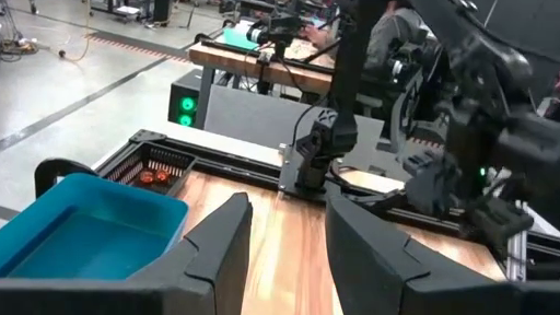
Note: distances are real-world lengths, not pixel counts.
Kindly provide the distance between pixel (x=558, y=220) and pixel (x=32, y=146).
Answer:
The distance is about 3.47 m.
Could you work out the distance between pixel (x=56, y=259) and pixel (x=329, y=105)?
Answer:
~0.49 m
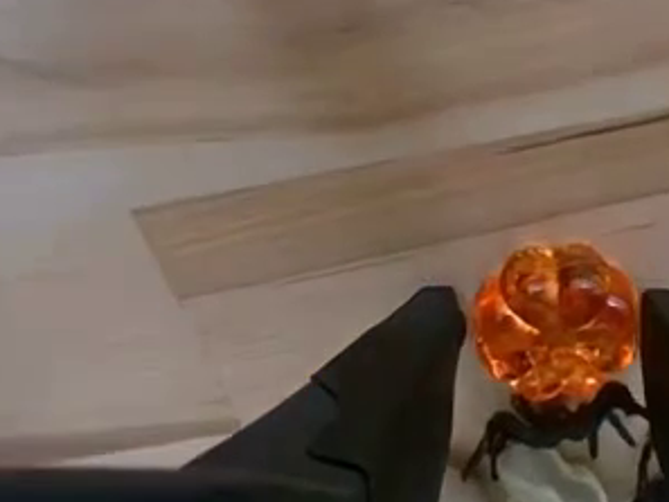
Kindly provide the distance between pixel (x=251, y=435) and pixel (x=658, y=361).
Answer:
The distance is about 0.05 m.
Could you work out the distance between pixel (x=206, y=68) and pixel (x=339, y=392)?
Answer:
~0.04 m
